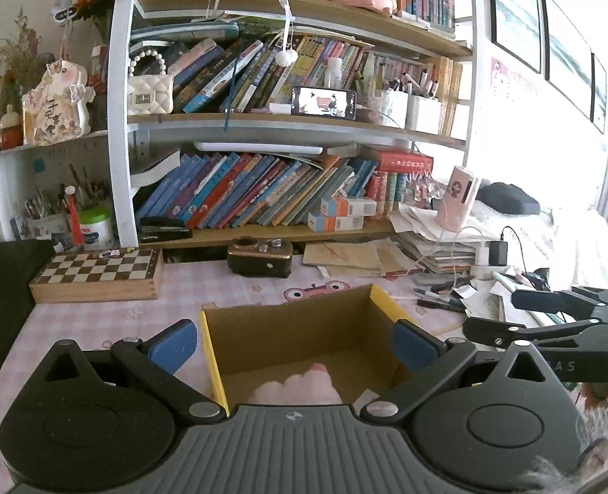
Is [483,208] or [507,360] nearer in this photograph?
[507,360]

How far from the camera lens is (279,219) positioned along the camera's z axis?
2.554 feet

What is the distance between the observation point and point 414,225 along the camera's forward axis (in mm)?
732

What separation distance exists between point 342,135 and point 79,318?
31.77 inches

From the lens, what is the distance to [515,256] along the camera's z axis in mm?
680

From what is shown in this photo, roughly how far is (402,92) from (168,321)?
2.351 ft

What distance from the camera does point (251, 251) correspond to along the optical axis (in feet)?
1.980

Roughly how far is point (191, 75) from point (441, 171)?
0.848 meters

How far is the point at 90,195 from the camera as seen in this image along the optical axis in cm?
67.3

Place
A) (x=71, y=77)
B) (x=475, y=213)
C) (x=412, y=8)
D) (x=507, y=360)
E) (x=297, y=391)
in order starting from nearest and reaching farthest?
(x=507, y=360) < (x=297, y=391) < (x=71, y=77) < (x=412, y=8) < (x=475, y=213)

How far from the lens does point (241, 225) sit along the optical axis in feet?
2.478

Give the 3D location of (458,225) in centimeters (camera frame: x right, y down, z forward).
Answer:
(40.0, -5.5, 71.0)

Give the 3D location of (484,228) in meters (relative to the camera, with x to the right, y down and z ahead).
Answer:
(0.501, -0.051, 0.732)

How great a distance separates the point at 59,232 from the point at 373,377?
0.842 metres

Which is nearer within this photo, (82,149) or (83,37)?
(83,37)

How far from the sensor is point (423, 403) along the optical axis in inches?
2.47

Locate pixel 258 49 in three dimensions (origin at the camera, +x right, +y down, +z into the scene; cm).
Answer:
(-9.7, -43.7, 56.1)

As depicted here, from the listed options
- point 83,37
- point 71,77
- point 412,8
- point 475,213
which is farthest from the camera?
point 475,213

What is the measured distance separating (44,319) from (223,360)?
0.377m

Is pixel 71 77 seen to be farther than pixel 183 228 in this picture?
No

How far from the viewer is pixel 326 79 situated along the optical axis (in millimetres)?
646

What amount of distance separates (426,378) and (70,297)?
23.90 inches

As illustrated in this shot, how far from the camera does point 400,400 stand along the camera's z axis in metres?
0.063
